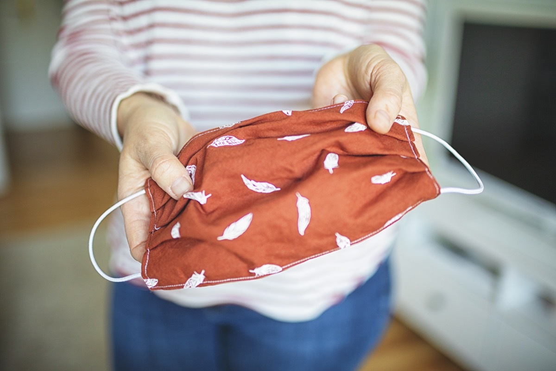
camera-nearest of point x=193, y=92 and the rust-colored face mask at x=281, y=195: rust-colored face mask at x=281, y=195
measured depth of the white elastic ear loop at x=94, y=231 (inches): 18.9
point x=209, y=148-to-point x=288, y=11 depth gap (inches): 3.8
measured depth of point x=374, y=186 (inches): 17.4
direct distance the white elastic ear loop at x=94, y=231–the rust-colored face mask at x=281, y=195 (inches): 5.2
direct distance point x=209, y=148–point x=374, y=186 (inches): 4.3
